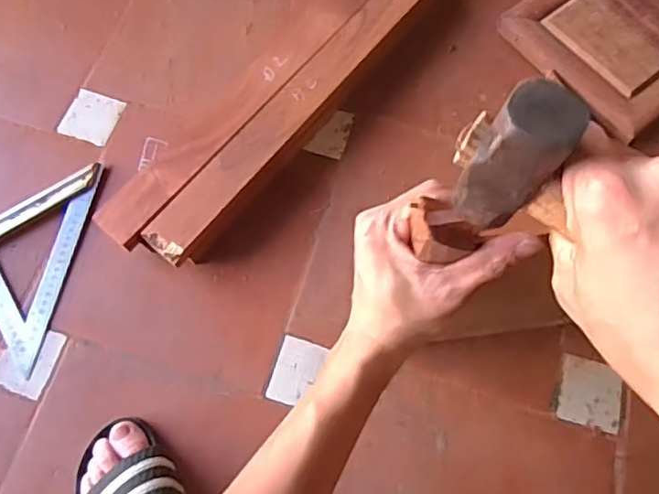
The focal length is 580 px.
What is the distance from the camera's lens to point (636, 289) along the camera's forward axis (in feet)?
0.76

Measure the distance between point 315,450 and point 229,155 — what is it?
1.338 ft

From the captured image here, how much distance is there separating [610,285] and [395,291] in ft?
0.47

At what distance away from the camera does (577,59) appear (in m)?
0.76

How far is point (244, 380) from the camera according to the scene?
0.66m

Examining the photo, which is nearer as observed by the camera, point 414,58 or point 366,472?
point 366,472

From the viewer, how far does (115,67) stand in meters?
0.77

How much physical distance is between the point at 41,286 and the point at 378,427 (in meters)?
0.41

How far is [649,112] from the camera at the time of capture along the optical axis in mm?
734

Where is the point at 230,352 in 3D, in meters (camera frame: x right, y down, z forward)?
(-0.111, 0.114, 0.662)

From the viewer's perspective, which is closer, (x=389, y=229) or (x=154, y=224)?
(x=389, y=229)

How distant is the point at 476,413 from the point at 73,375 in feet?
1.44

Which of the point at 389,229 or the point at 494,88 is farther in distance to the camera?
the point at 494,88

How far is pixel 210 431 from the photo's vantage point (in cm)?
63.8

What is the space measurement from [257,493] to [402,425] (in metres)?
0.33

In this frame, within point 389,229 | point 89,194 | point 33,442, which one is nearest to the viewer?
point 389,229

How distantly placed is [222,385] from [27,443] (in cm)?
20.7

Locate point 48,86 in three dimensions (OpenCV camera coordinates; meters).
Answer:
(-0.382, -0.220, 0.765)

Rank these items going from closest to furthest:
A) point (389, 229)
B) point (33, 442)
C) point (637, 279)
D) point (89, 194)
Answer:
point (637, 279), point (389, 229), point (33, 442), point (89, 194)

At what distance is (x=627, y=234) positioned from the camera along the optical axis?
0.23m

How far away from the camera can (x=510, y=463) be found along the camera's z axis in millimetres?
642

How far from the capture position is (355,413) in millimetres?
368

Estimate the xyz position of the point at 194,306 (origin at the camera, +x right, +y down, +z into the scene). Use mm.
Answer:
(-155, 65, 676)
